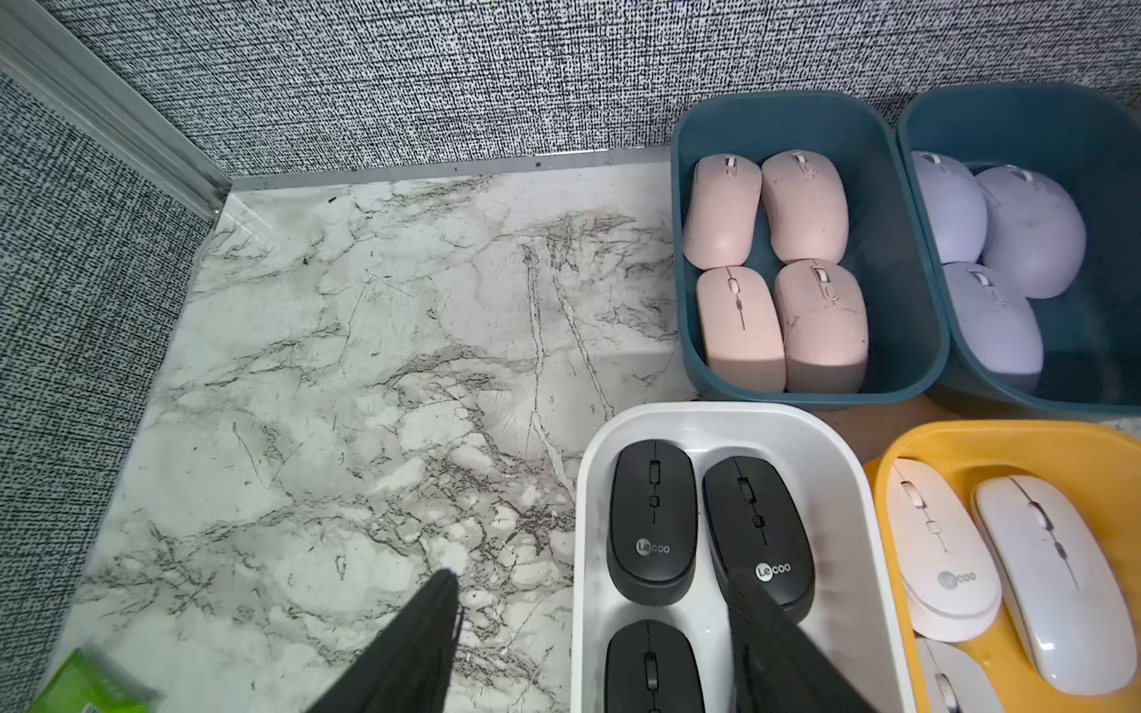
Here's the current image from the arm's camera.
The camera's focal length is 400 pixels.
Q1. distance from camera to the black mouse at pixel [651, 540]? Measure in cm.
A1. About 24.1 cm

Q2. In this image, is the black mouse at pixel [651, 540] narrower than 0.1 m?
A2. Yes

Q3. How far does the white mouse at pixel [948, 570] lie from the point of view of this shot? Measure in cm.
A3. About 22.9 cm

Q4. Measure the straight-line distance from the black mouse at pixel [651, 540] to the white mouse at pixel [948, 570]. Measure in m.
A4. About 0.170 m

